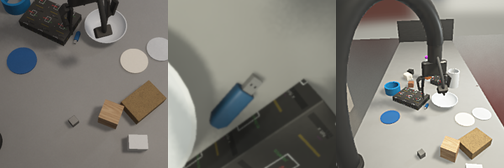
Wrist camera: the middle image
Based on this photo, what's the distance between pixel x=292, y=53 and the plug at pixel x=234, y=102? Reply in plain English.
The distance from pixel x=292, y=53 to the plug at pixel x=234, y=102 is 0.050 meters.
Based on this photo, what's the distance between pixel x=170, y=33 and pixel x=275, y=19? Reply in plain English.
The distance from pixel x=170, y=33 to pixel x=275, y=19 is 0.066 meters.
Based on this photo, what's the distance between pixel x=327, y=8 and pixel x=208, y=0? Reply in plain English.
The distance from pixel x=327, y=8 to pixel x=208, y=0 is 0.074 meters.
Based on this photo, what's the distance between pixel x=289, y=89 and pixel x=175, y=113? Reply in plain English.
The distance from pixel x=289, y=89 to pixel x=175, y=113 is 0.084 meters.
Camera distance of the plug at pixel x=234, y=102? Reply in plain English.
The plug at pixel x=234, y=102 lies at roughly 0.177 meters from the camera.
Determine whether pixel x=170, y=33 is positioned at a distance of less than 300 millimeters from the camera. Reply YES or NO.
YES
